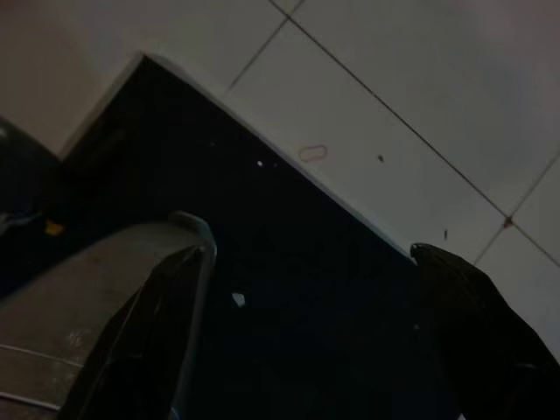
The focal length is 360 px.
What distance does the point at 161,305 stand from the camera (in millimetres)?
77

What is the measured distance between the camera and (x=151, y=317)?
74mm

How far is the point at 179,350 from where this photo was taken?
81 millimetres

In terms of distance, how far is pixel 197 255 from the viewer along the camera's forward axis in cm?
11.1

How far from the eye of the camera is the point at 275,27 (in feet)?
1.783

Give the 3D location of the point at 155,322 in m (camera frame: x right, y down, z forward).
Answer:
(-0.026, 0.024, 0.073)

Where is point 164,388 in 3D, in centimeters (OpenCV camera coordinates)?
(-2.4, 3.8, 7.2)

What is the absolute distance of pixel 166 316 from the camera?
0.077 m

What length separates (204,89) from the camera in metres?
0.516

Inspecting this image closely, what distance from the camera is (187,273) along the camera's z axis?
9.5 centimetres

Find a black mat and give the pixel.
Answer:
(290, 289)
